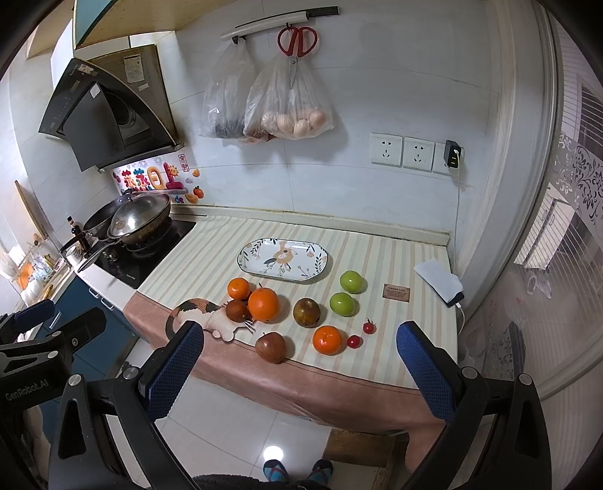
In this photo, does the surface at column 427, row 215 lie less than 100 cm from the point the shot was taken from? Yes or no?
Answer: yes
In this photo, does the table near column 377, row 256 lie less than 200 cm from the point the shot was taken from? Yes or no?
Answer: yes
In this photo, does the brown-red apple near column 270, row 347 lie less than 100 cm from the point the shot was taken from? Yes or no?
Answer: yes
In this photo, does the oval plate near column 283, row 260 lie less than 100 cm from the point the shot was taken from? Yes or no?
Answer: yes
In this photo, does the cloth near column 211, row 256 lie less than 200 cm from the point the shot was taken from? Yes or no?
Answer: yes
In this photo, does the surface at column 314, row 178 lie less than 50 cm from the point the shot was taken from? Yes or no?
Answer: no
